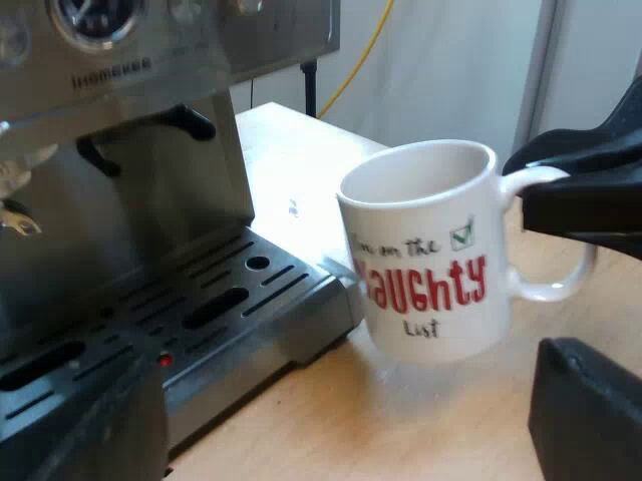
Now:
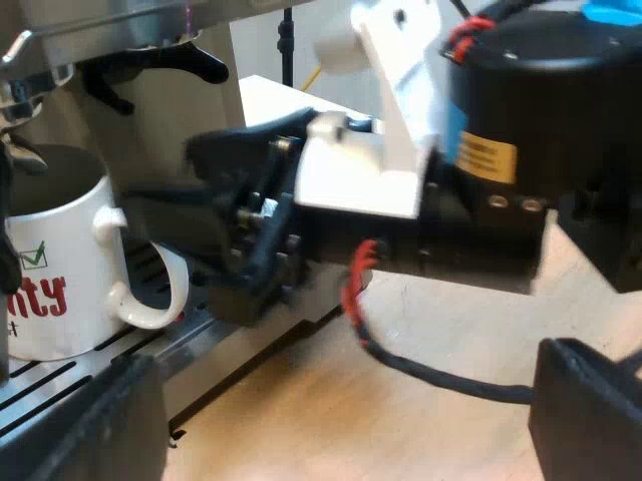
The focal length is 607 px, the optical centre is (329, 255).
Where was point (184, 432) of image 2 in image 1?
[171, 469]
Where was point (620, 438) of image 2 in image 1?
on the gripper
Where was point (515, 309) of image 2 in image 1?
[504, 348]
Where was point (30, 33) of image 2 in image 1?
[8, 124]
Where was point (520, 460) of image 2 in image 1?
out of view
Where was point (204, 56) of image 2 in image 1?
[192, 116]
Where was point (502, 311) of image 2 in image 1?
[491, 350]
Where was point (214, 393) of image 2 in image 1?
[202, 432]
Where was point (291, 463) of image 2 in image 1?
out of view
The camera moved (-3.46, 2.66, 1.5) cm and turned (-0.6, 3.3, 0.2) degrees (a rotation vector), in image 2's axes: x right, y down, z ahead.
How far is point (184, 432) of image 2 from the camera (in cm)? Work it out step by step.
Match in image 1: (171, 469)
Lens distortion: small
Corrected for the turn = (171, 469) rotated by (0.6, -3.3, -0.2) degrees = (134, 466)
Shift in x = 134 - 184 = -50 px
Pixels from centre = 134 - 329 = -195 px
Depth = (focal length * move right - pixels from centre * move ahead) / shift = (607 * (-3.46) - (-195) * 1.5) / (-50) = (-2100.22 - (-292.5)) / (-50) = -1807.72 / (-50) = 36.2 cm
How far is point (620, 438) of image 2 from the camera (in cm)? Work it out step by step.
Match in image 1: it moves with the camera, so can't triangulate
Depth: about 8.9 cm
